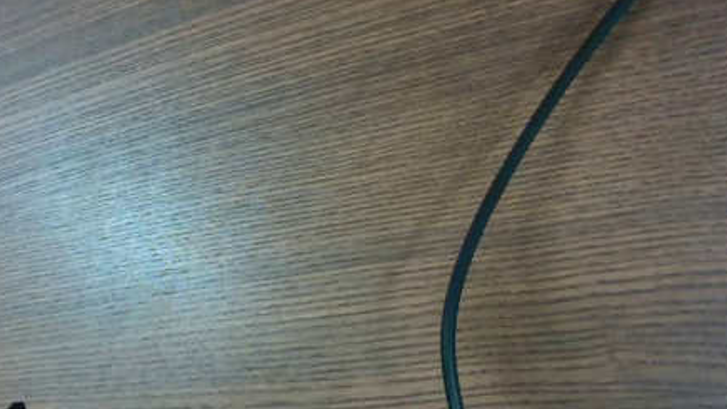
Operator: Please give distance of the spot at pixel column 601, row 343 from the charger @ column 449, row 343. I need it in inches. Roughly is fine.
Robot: 2
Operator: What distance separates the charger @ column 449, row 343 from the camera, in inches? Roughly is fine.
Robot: 7
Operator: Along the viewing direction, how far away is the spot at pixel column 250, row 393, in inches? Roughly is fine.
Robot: 8
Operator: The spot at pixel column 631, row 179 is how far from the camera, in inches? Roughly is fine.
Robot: 7
